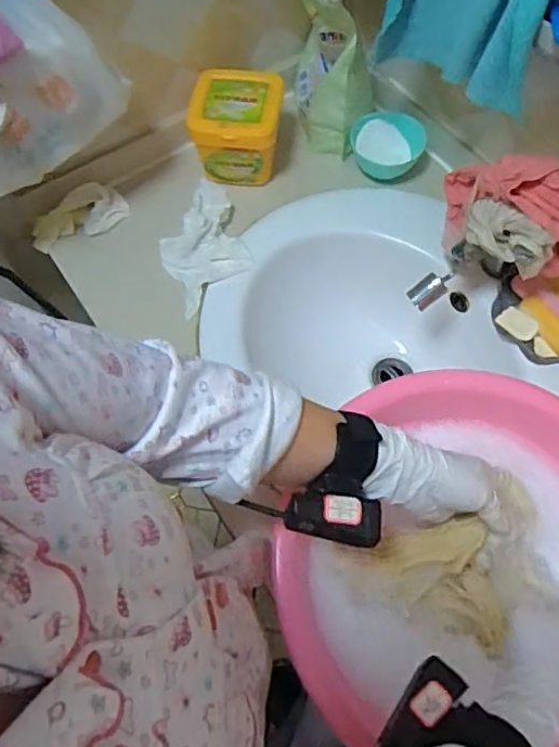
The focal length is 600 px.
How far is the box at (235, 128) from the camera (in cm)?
84.7
